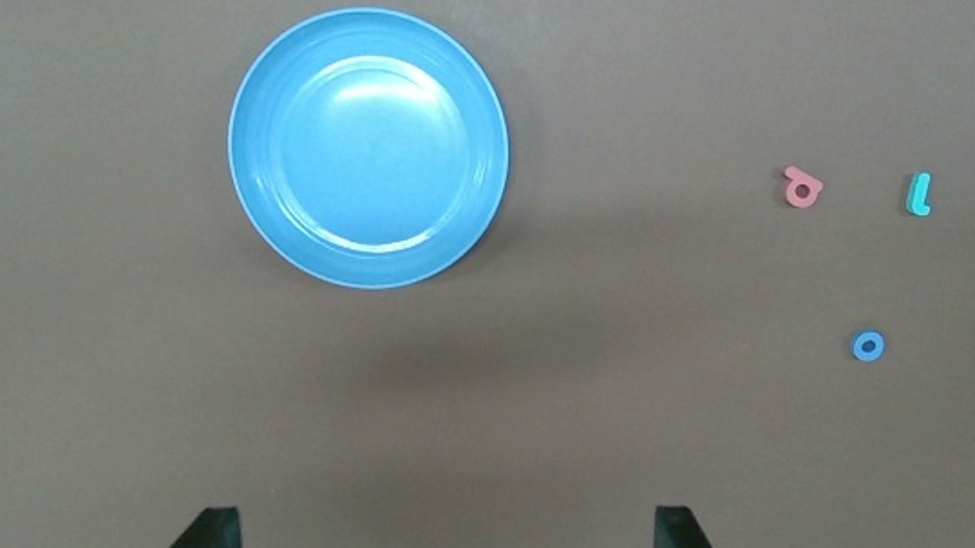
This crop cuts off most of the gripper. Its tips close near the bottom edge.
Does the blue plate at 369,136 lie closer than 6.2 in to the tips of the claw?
No
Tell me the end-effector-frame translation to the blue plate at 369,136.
3.2 in left; 4.7 in up; 14.2 in forward
